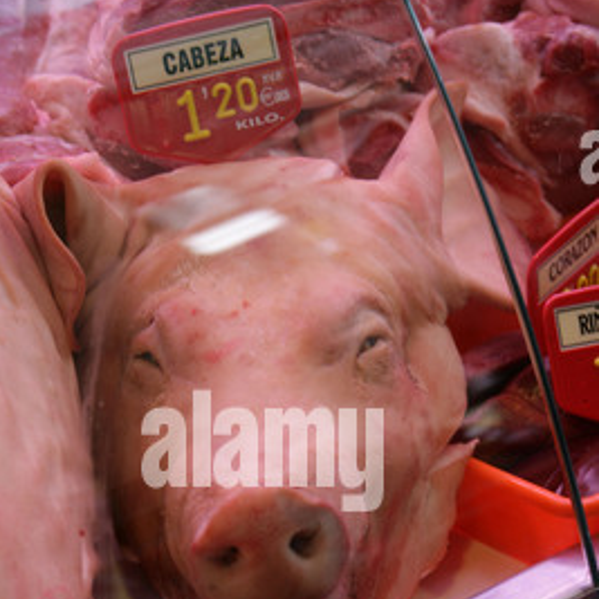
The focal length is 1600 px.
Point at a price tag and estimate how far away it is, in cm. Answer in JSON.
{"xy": [207, 84], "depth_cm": 89.6}
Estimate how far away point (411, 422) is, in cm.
91.4
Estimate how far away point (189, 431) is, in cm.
85.3
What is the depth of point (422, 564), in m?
0.942
